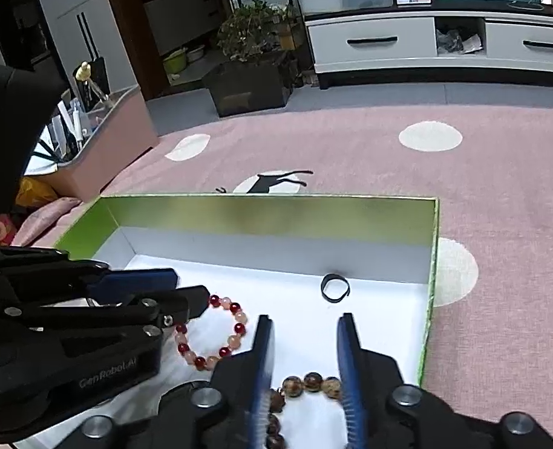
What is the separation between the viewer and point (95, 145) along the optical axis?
47.1 centimetres

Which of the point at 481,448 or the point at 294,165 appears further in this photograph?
the point at 294,165

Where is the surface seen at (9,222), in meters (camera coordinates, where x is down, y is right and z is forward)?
(-0.005, -0.412, 0.465)

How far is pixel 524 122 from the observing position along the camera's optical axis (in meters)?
0.353

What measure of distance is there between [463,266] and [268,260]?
14.2 cm

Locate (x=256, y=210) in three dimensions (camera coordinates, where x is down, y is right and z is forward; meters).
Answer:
(-0.009, -0.013, 0.245)

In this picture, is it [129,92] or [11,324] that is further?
[129,92]

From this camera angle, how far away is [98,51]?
2.401m

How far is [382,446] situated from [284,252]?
0.657ft

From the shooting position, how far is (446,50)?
1476mm

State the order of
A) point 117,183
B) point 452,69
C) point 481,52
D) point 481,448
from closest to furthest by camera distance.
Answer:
1. point 481,448
2. point 117,183
3. point 481,52
4. point 452,69

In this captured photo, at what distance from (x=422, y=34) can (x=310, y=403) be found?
169.4 centimetres

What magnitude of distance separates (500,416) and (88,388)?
193 mm

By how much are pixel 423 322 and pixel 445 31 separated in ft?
5.663

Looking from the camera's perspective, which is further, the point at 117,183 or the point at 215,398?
the point at 117,183

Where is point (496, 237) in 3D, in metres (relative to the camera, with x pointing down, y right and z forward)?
(0.010, 0.167, 0.250)

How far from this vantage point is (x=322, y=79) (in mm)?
1781

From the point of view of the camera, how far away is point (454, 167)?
0.331 m

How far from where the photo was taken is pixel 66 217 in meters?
0.461

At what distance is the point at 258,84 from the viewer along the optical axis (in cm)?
169.8

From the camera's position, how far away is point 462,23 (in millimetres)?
1400

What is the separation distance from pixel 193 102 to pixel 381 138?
202.8 cm

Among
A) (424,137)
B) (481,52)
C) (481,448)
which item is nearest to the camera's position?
(481,448)
